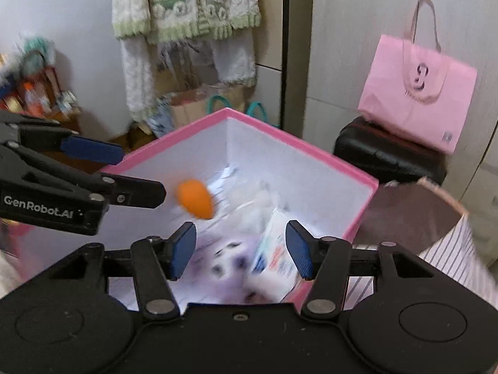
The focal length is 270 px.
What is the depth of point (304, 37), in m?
0.998
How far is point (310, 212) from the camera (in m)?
0.303
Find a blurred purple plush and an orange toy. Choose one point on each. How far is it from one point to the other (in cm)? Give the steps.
Blurred purple plush: pixel (222, 259), depth ~ 24.8 cm
Orange toy: pixel (196, 199), depth ~ 32.1 cm
Difference in the image plane ~ 6.0 cm
Depth difference = 32.1 - 24.8 = 7.3 cm
Straight-line distance = sqrt(difference in the image plane**2 + depth difference**2) = sqrt(6.0**2 + 7.3**2) = 9.4 cm
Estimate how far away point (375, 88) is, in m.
0.682
